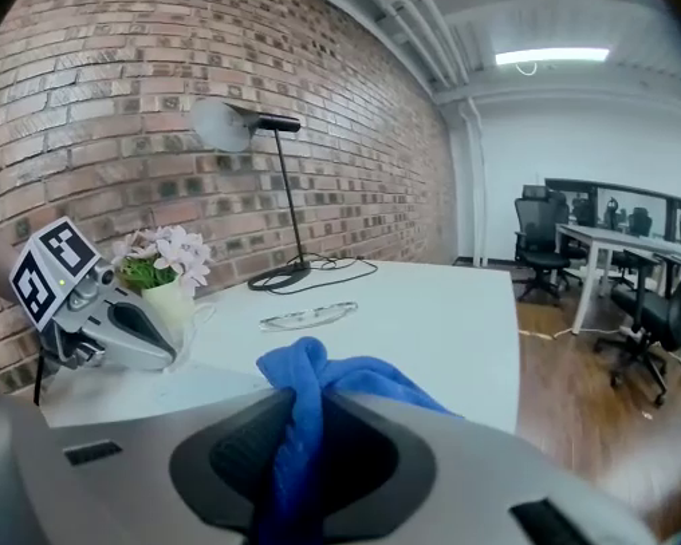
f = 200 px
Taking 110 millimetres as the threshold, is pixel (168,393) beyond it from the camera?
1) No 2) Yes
2)
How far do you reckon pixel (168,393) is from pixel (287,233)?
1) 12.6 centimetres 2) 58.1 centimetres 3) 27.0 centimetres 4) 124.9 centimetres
2)
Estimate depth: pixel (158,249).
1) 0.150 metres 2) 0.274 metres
2)
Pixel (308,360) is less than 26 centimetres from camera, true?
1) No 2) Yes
2)
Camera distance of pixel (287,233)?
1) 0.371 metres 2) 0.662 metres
2)
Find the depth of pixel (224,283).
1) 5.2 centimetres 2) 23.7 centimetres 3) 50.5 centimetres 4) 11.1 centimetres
3)
